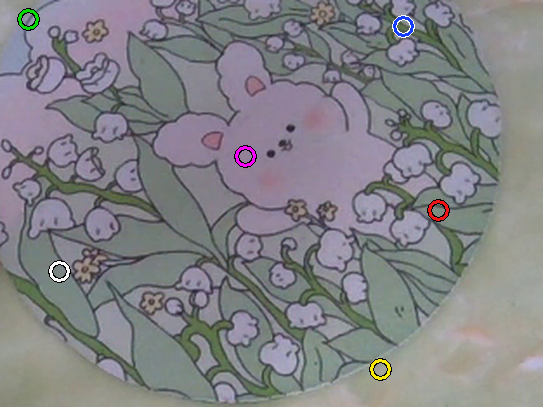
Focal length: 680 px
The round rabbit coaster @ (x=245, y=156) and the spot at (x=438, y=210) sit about 7 cm from each other.
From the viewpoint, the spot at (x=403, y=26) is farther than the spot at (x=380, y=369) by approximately 3 cm.
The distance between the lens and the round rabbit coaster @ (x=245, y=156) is 23 cm.
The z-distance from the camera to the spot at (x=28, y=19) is 25 cm.
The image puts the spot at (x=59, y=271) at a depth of 22 cm.
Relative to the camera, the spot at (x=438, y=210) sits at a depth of 23 cm.
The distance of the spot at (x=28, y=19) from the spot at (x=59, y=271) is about 10 cm.
